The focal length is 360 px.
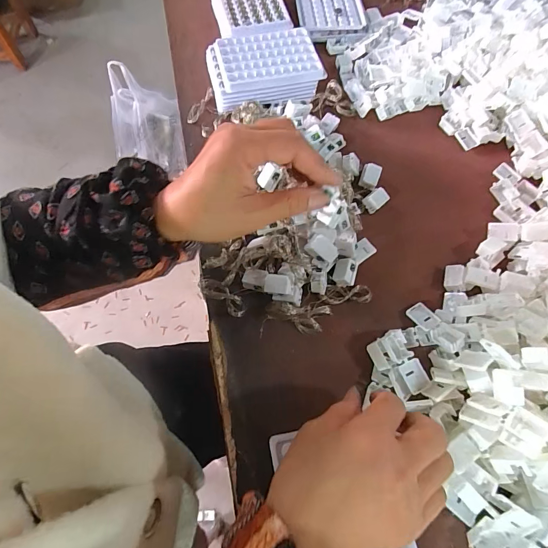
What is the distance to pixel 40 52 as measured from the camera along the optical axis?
1.428 meters

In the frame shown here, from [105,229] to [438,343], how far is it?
0.996 feet

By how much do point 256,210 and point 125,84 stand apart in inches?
38.99

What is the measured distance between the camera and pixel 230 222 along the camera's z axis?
0.810ft

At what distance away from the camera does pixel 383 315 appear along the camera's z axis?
0.364m

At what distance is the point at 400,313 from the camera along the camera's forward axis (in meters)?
0.365

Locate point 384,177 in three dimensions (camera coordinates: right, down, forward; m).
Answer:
(0.126, -0.112, 0.413)

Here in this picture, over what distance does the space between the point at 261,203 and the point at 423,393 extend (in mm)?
222

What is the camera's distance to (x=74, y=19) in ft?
5.343

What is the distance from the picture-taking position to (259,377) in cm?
34.3

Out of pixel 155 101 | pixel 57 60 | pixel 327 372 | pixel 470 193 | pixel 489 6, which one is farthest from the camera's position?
pixel 57 60

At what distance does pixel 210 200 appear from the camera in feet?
0.771

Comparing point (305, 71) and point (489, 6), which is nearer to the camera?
point (305, 71)

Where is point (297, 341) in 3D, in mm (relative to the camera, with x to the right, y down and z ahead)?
(22, 66, 356)

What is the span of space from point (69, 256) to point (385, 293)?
0.954 ft

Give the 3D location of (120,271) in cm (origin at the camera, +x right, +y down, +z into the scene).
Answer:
(-12.0, -0.2, 27.4)

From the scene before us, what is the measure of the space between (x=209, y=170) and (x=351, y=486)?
210 mm

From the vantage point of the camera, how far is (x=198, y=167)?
236 mm

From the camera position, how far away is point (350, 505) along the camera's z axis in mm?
210

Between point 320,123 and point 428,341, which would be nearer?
point 428,341

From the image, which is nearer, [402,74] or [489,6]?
[402,74]

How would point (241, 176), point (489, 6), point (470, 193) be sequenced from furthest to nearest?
1. point (489, 6)
2. point (470, 193)
3. point (241, 176)

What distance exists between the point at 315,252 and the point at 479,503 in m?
0.231
